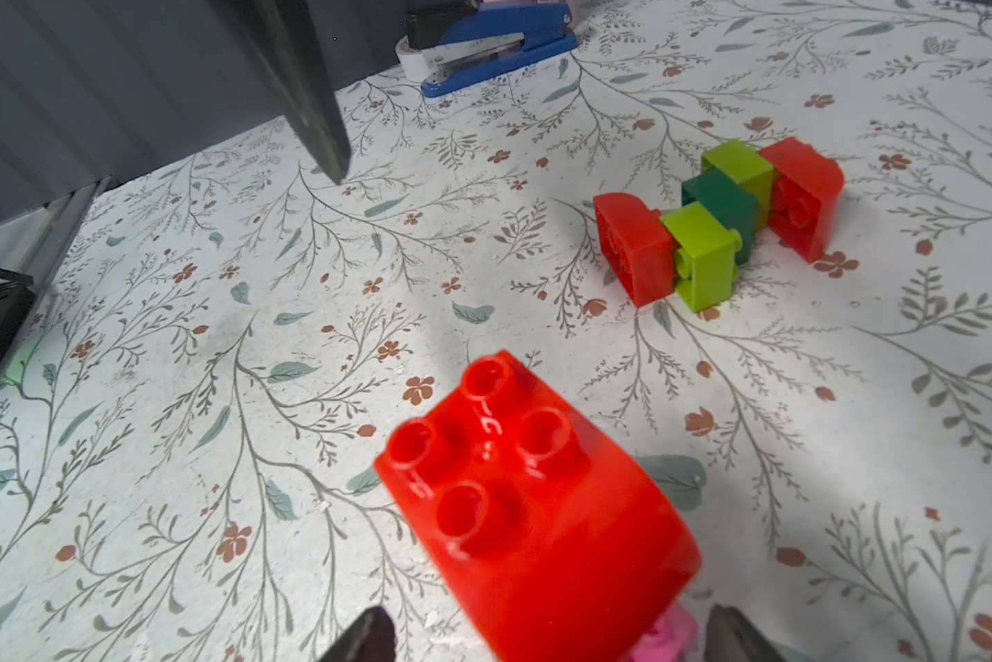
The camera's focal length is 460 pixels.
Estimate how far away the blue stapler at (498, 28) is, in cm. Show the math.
Actual span ≈ 17.5 cm
Edges: (400, 62), (567, 6)
Apparent span = √((567 − 400)² + (62 − 6)²) = 176 px
Distance = focal length × actual span ÷ apparent span = 460 × 17.5 ÷ 176 = 45.7 cm
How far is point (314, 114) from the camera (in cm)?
12.1
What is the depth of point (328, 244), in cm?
32.6
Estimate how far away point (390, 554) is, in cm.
17.7
